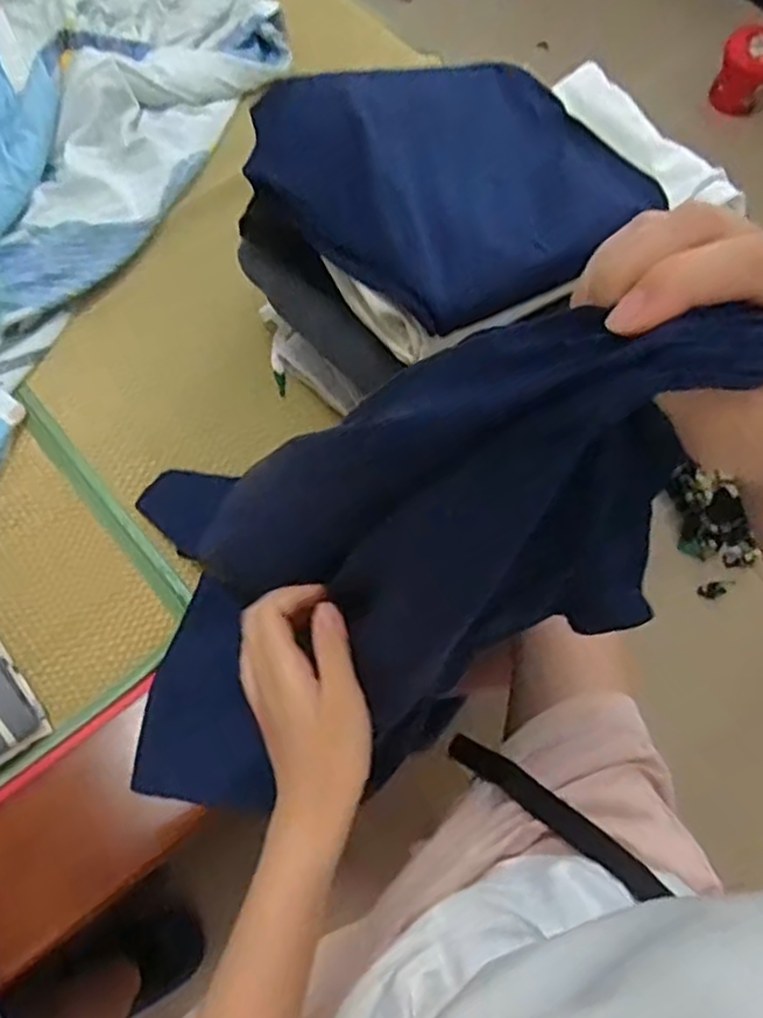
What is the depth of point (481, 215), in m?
0.578
